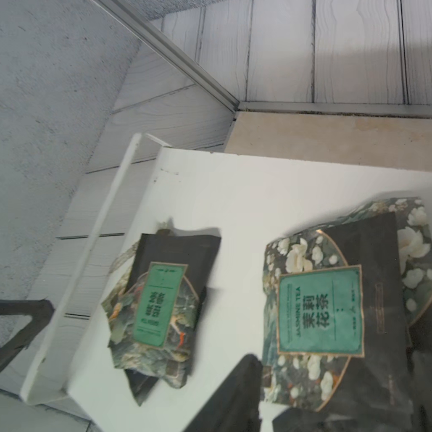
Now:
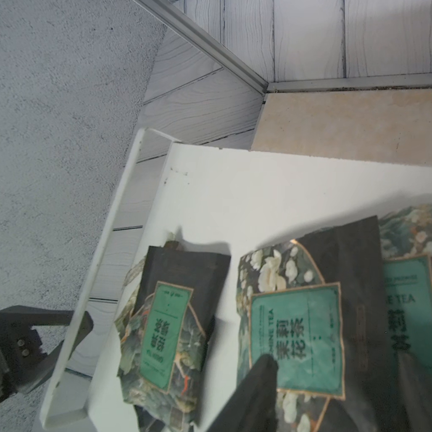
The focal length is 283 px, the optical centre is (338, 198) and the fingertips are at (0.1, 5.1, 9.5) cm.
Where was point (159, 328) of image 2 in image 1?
[154, 299]
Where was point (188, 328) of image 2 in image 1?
[183, 295]
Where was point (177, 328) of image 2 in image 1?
[172, 297]
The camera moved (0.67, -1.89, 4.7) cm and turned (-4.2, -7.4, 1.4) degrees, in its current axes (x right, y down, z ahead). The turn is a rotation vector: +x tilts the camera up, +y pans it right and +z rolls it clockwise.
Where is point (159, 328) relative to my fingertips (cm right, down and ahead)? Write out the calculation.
Same point in image 1: (154, 299)
Lens distortion: small
Corrected for the turn = (154, 299) rotated by (4.2, 7.4, -1.4) degrees = (208, 274)
Shift in y = 274 − 328 = -54 px
Pixels from centre = 274 − 198 = 76 px
Depth = (focal length × move down − pixels from centre × move ahead) ÷ shift = (283 × (-1.89) − 76 × 4.7) ÷ (-54) = (-534.87 − 357.2) ÷ (-54) = -892.07 ÷ (-54) = 16.5 cm
Right of the camera ≈ -10.5 cm
Down from the camera ≈ 7.1 cm
From the fingertips = (right, down, depth) − fingertips = (-10.5, 7.1, 16.5) − (0.1, 5.1, 9.5) = (-10.6, 2.0, 7.0) cm
Between the fingers? no
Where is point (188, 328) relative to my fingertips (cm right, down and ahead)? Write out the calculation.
Same point in image 1: (183, 295)
Lens distortion: small
Corrected for the turn = (183, 295) rotated by (4.2, 7.4, -1.4) degrees = (232, 271)
Shift in y = 271 − 328 = -57 px
Pixels from centre = 271 − 198 = 73 px
Depth = (focal length × move down − pixels from centre × move ahead) ÷ shift = (283 × (-1.89) − 73 × 4.7) ÷ (-57) = (-534.87 − 343.1) ÷ (-57) = -877.97 ÷ (-57) = 15.4 cm
Right of the camera ≈ -8.2 cm
Down from the camera ≈ 6.6 cm
From the fingertips = (right, down, depth) − fingertips = (-8.2, 6.6, 15.4) − (0.1, 5.1, 9.5) = (-8.3, 1.5, 5.9) cm
Between the fingers? no
